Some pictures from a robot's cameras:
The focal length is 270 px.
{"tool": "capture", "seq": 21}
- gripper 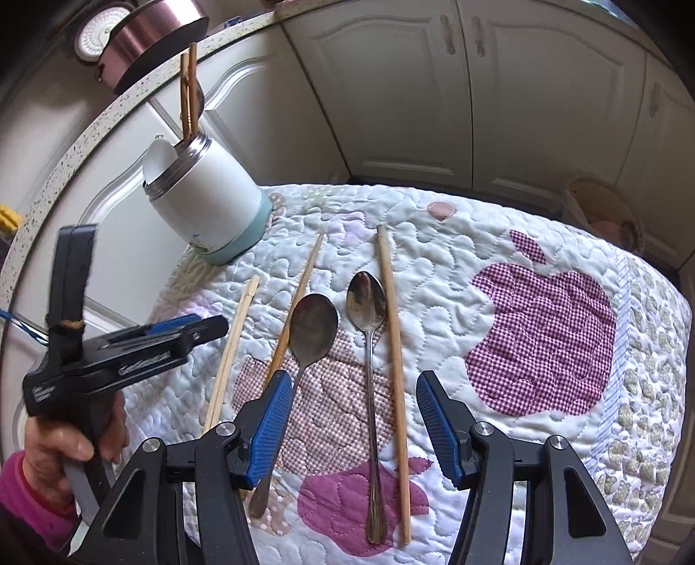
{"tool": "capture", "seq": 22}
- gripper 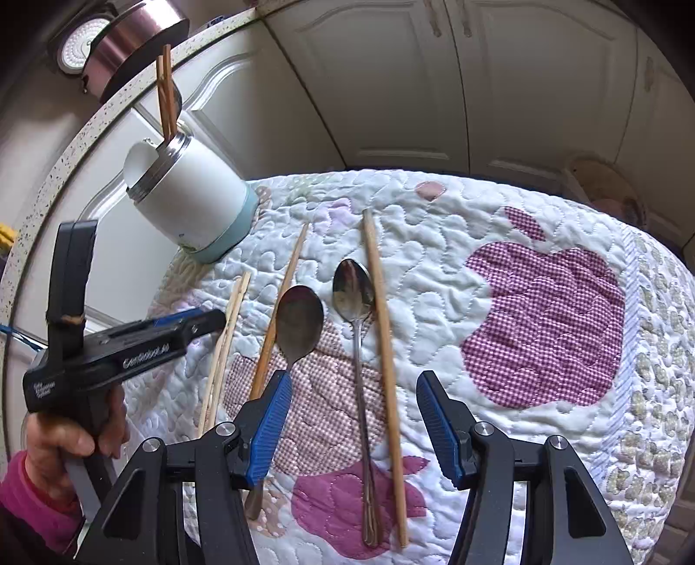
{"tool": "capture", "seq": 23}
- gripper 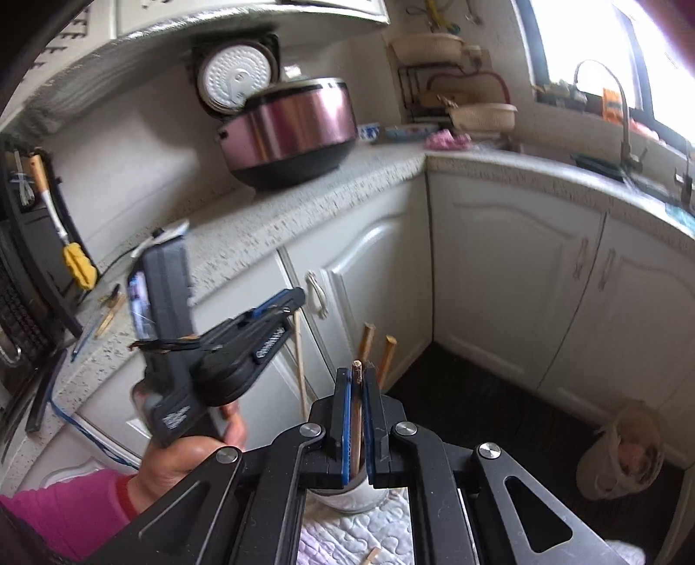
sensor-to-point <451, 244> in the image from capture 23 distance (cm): 70.0
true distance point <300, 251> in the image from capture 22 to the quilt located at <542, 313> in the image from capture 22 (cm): 19.0
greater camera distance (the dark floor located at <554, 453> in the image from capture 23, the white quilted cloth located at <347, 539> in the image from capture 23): dark floor
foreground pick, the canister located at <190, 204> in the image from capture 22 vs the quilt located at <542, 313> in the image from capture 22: quilt
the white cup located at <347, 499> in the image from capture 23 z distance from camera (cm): 22.4
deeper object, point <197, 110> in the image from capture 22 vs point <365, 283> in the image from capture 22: point <197, 110> in the image from capture 22
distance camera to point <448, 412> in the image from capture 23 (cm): 83.7
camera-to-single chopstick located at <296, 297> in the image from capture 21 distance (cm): 21.8
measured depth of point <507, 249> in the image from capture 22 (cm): 15.9
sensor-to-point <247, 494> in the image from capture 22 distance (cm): 15.7
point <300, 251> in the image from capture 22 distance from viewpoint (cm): 21.9
